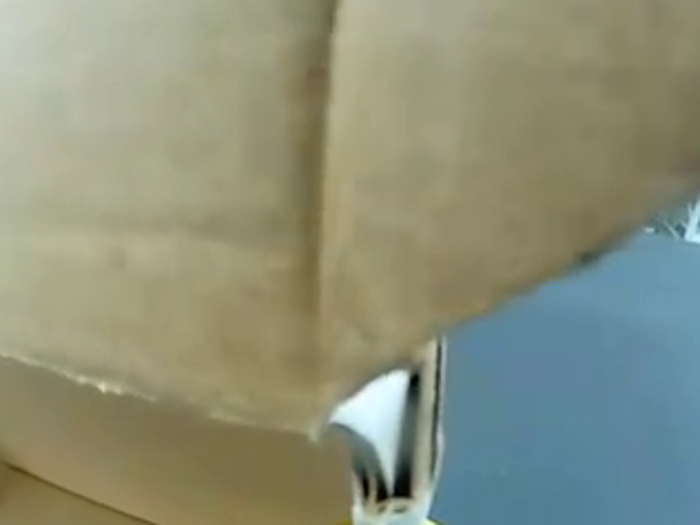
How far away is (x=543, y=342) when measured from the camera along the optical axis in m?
0.27

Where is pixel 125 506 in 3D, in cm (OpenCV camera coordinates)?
(-8.4, 8.3, 13.8)

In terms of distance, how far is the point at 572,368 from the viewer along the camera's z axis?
0.24m

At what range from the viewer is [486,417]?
0.692ft

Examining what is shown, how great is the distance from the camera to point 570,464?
0.18m

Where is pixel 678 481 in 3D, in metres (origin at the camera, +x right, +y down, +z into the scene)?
(0.157, 0.098, 0.163)

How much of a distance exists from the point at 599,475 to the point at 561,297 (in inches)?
6.66

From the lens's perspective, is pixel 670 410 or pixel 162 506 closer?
pixel 162 506

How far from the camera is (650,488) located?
0.531ft

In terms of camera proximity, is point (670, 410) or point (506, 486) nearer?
point (506, 486)

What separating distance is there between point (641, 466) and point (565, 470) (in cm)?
4.2

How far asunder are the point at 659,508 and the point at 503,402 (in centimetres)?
9.7

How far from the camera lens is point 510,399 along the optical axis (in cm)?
22.2

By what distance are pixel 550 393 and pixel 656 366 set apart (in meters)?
0.09

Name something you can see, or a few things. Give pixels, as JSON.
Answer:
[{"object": "box", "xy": [231, 111]}]

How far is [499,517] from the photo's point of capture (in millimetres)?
158

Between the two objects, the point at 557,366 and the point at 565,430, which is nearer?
the point at 565,430

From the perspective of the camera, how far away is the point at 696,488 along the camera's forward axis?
15.7 cm
